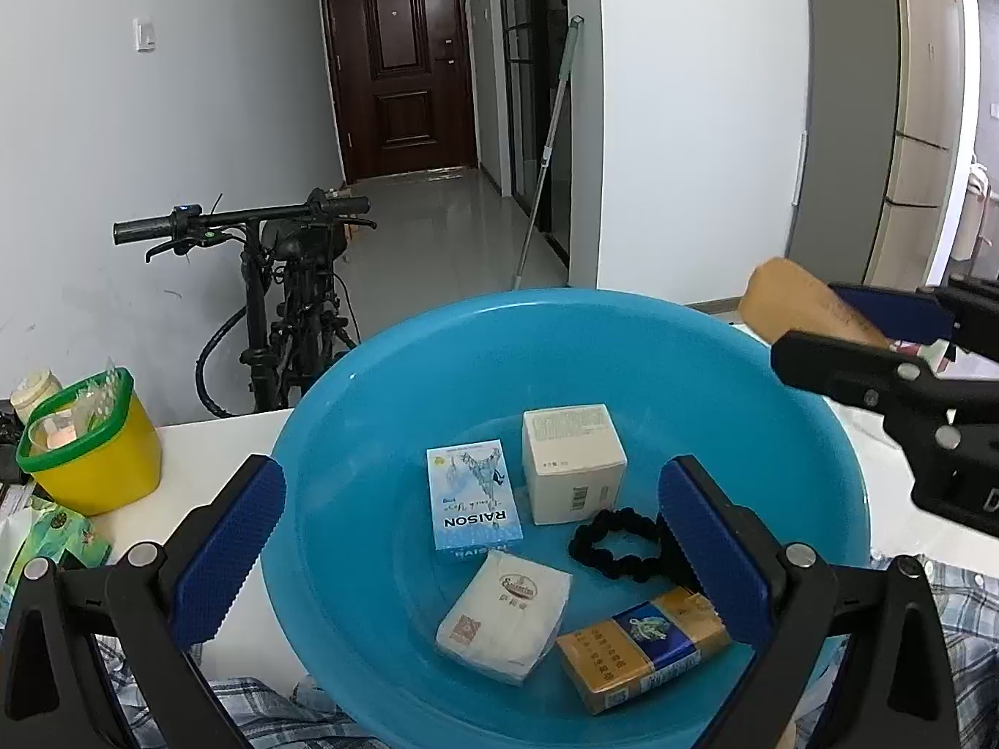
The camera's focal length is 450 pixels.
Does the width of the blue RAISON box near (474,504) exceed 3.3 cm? Yes
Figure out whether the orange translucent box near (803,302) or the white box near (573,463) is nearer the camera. The orange translucent box
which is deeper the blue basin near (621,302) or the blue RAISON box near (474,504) The blue basin
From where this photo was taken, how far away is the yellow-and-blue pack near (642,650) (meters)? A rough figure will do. ~0.17 m
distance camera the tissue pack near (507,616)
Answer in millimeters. ~214 mm
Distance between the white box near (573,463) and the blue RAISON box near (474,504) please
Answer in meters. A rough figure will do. ~0.07 m
